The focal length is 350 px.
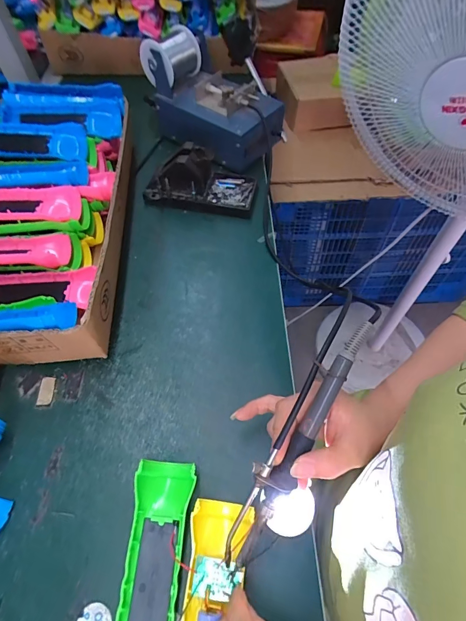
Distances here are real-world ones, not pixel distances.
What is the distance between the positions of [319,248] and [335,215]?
0.134 meters

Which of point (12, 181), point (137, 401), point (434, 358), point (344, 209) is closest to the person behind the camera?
point (434, 358)

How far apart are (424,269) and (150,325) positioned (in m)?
0.649

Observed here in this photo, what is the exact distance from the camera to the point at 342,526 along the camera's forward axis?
9.77 inches

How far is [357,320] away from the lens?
1.302 metres

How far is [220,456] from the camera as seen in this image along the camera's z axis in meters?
0.332

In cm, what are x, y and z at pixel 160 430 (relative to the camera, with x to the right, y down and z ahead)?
(-7.2, 12.0, 34.7)

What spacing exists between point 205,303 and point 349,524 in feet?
0.888

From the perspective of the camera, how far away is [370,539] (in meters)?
0.212

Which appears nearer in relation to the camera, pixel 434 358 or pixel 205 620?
pixel 205 620

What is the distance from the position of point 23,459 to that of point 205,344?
208 millimetres

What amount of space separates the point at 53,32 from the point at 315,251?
0.792m

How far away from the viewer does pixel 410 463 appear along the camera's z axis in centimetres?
19.5

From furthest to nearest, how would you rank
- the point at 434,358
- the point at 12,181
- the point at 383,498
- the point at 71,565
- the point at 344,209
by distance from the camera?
the point at 344,209, the point at 12,181, the point at 434,358, the point at 71,565, the point at 383,498

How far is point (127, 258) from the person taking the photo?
455 millimetres

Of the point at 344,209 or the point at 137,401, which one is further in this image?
the point at 344,209

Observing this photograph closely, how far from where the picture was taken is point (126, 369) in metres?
0.381

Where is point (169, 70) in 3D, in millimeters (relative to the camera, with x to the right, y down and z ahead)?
(-94, -354, 512)

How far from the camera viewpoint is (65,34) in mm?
649

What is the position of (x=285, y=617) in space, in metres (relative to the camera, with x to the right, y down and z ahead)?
(0.041, 0.241, 0.273)

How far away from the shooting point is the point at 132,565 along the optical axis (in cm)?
27.6

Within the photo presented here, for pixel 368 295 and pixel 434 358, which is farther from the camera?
pixel 368 295

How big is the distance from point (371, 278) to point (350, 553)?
1.053m
